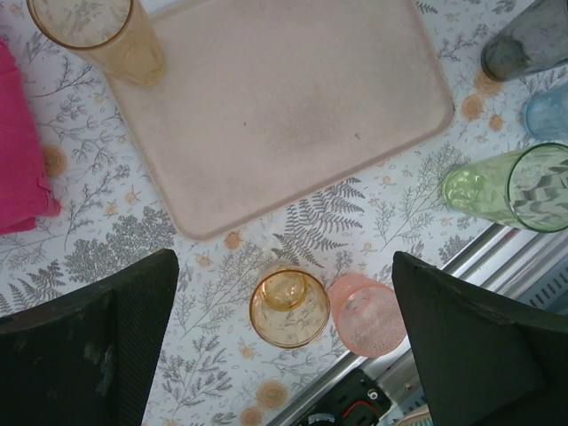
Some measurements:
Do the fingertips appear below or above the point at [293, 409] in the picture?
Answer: Above
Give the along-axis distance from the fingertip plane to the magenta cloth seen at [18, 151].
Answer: 20.2 cm
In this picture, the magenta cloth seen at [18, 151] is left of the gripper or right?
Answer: Left
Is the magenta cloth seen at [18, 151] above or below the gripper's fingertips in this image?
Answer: Above
